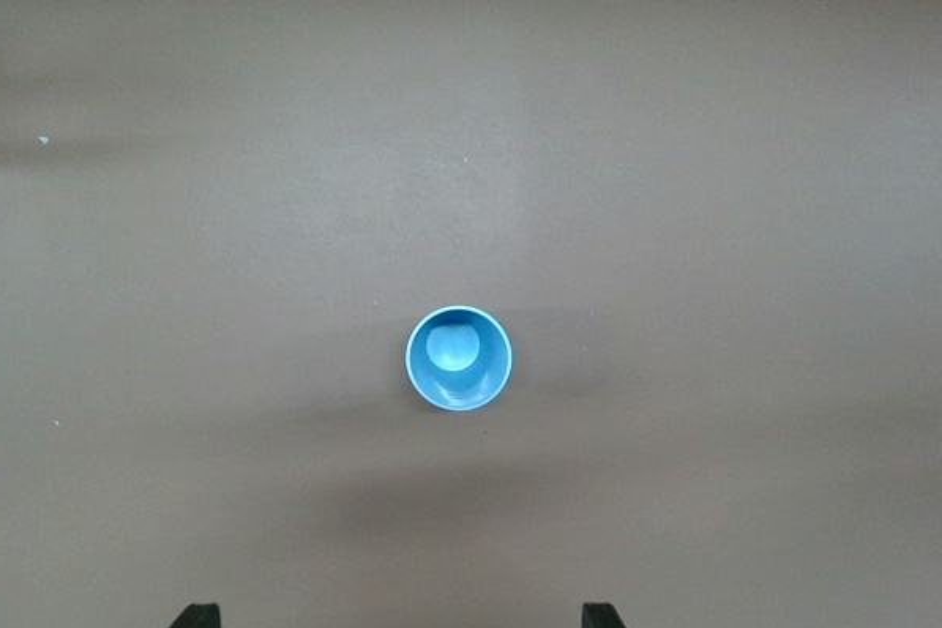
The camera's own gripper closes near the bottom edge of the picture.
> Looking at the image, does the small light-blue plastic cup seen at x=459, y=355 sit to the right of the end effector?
Yep
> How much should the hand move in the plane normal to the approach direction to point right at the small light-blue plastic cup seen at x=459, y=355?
Move 26 mm right and 55 mm up.
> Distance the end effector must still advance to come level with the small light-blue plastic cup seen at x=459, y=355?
About 395 mm along the axis.
